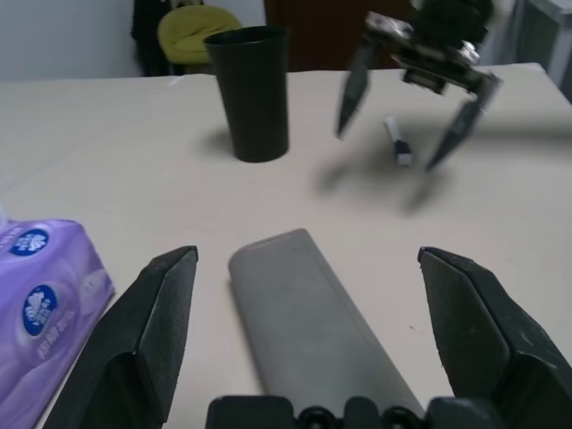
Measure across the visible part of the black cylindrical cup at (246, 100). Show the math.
Physical size ≈ 13.7 cm
Edge pixels: (246, 28), (246, 160)
Size in the image = 160 − 28 = 132 px
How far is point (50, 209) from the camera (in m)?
0.38
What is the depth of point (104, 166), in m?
0.45
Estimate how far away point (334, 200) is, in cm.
34.2
